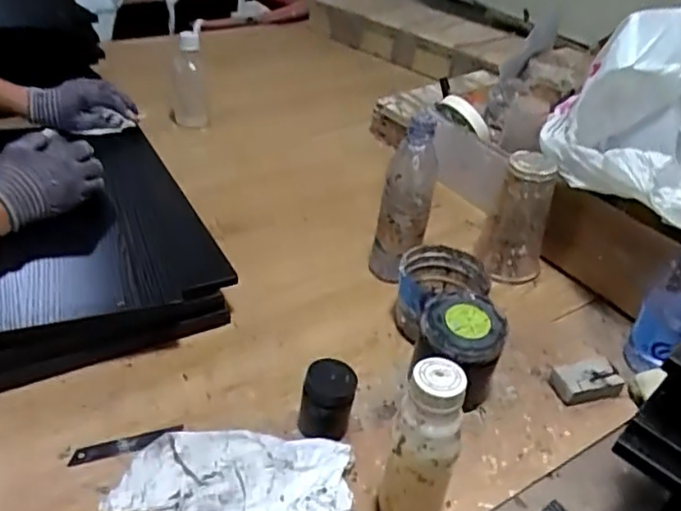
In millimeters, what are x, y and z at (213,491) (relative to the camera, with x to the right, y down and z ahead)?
(-107, 200, 525)

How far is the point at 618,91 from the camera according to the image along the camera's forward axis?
2.212 ft

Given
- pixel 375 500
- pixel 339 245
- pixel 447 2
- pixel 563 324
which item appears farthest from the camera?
pixel 447 2

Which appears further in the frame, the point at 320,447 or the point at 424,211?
the point at 424,211

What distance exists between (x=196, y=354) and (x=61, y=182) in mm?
253

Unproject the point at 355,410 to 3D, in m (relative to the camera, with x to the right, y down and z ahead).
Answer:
(0.015, 0.155, 0.620)

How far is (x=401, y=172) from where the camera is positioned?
0.713 meters

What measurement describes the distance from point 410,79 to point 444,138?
0.512 metres

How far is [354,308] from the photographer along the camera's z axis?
2.500ft

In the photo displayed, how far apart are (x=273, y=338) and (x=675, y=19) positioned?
0.530 meters

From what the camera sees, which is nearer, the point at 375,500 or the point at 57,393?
the point at 375,500

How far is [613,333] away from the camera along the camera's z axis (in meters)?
0.755

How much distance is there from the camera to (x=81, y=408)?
601 mm

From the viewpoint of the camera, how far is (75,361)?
62.2cm

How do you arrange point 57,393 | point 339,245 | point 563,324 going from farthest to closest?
1. point 339,245
2. point 563,324
3. point 57,393

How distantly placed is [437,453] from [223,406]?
25.3 centimetres

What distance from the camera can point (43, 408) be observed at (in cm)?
59.3

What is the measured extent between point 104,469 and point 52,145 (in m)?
0.388

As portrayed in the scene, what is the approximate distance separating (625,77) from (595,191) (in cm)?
13.2

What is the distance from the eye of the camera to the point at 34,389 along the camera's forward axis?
610mm

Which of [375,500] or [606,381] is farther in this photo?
[606,381]

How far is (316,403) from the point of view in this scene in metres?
0.564

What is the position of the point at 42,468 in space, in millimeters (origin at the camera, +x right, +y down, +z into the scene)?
(-261, 187, 544)
